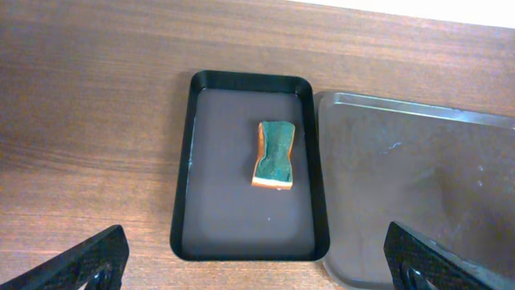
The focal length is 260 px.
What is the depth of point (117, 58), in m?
0.444
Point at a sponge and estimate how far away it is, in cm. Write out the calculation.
Pixel: (276, 155)
Edge pixels: (271, 188), (279, 120)
Apparent size = √((279 - 271)² + (188 - 120)²) = 68 px
Actual size ≈ 10.0 cm
Depth = focal length · actual size / apparent size = 260 · 10.0 / 68 = 38.2 cm
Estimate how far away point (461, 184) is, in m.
0.406
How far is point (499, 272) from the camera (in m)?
0.352
